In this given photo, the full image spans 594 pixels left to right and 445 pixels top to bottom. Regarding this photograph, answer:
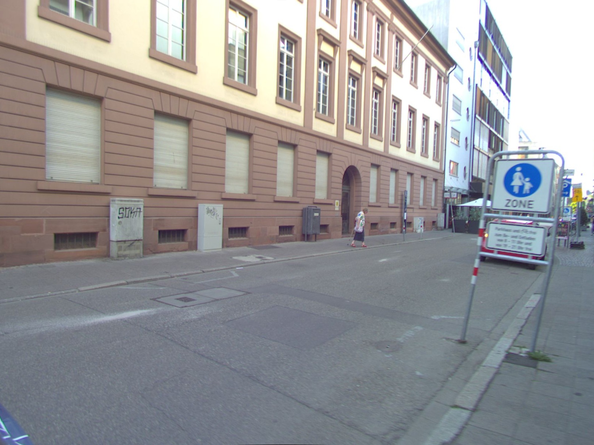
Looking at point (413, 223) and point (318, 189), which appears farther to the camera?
point (413, 223)

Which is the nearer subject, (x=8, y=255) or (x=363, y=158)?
(x=8, y=255)

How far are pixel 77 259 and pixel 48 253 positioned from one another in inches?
25.6

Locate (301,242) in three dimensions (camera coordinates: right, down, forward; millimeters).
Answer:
(192, 827, 15897)

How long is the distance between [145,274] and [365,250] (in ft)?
31.0

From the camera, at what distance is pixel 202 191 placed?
11739 millimetres

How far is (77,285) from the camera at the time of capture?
7.05m

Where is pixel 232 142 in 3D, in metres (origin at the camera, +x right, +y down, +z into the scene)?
(-2.26, -2.76, 13.03)

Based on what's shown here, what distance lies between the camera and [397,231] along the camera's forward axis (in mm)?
24307

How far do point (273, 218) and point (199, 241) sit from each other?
371 cm

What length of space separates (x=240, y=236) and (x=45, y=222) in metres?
6.33

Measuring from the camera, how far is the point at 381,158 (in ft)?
72.4

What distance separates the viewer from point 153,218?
10.5 metres

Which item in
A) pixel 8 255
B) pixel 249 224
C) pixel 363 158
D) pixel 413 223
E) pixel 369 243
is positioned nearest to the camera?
pixel 8 255

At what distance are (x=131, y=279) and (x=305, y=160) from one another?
9.95 metres

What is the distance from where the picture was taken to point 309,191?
53.8 feet

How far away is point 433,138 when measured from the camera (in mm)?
29338

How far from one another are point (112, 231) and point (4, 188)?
2462 mm

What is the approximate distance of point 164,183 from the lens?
35.8 feet

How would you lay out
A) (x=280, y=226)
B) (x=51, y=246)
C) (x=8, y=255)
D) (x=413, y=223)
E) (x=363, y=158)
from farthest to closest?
1. (x=413, y=223)
2. (x=363, y=158)
3. (x=280, y=226)
4. (x=51, y=246)
5. (x=8, y=255)

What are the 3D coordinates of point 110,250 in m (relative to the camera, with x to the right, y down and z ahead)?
(-4.81, 0.70, 9.37)

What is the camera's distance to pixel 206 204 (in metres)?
11.9

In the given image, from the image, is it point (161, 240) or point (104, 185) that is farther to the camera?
point (161, 240)
